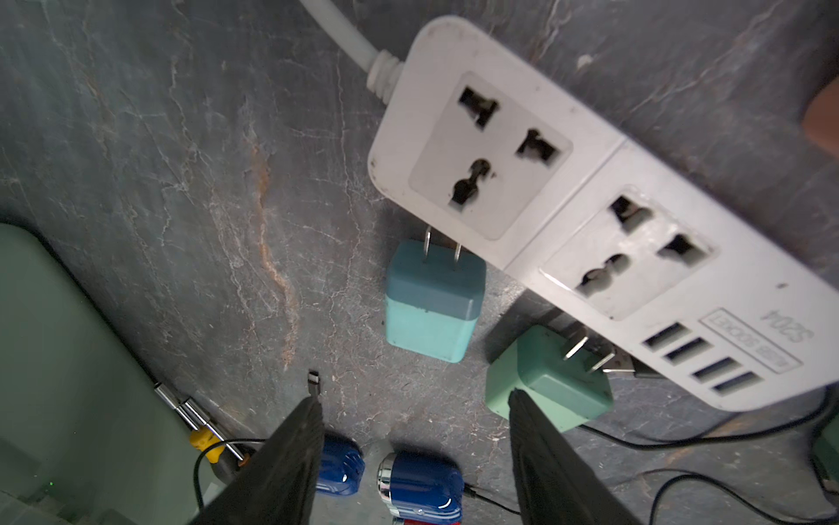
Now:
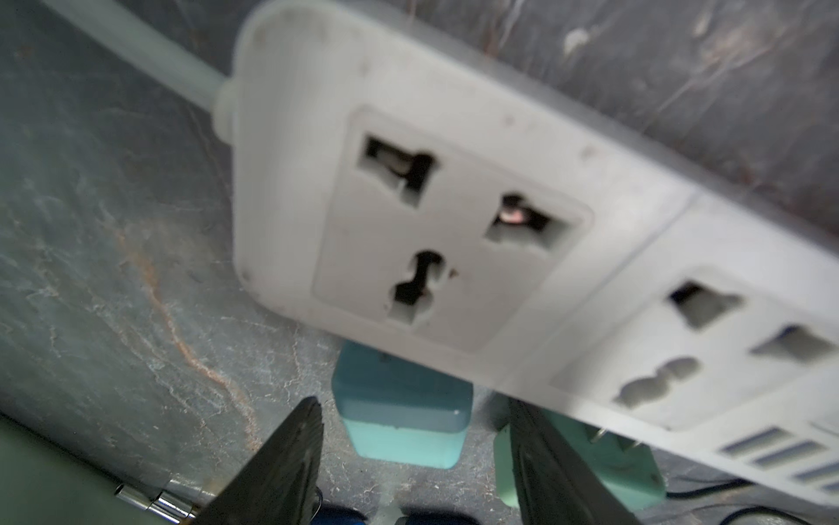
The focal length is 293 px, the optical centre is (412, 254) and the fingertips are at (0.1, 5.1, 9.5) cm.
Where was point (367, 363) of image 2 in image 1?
[414, 262]
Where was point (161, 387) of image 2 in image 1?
[232, 285]
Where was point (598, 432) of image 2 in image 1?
[569, 351]
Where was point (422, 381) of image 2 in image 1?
[450, 278]
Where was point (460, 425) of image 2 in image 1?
[473, 313]
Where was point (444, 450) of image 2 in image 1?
[456, 339]
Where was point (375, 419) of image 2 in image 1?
[412, 301]
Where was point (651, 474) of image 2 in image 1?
[604, 391]
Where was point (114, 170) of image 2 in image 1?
[270, 101]
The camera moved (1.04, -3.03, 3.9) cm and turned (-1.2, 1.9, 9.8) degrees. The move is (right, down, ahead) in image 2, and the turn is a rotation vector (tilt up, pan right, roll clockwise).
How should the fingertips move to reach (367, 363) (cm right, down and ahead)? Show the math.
In image 1: (414, 262)
Lens distortion: small
Corrected for the turn = (414, 262) rotated by (1.2, -1.9, -9.8) degrees = (405, 256)
Parallax in y = 256 - 363 = -107 px
Pixels from centre = 256 - 254 = 2 px
Depth = (focal length · move down - pixels from centre · move ahead) / parallax = (293 · (-3.03) - 2 · 3.9) / (-107) = (-887.79 - 7.8) / (-107) = -895.59 / (-107) = 8.4 cm
Right of the camera ≈ -1.3 cm
Down from the camera ≈ 2.9 cm
Offset = (right, down, depth) - fingertips = (-1.3, 2.9, 8.4) - (0.1, 5.1, 9.5) = (-1.4, -2.2, -1.1) cm
If I closed now, would that point be between the fingertips? no
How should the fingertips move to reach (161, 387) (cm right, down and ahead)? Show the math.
In image 1: (232, 285)
Lens distortion: small, but non-square pixels can throw off triangulation
Estimated depth ≈ 15.9 cm
Right of the camera ≈ -13.6 cm
Down from the camera ≈ 6.7 cm
Offset = (right, down, depth) - fingertips = (-13.6, 6.7, 15.9) - (0.1, 5.1, 9.5) = (-13.7, 1.6, 6.4) cm
If I closed now, would that point be between the fingertips? no
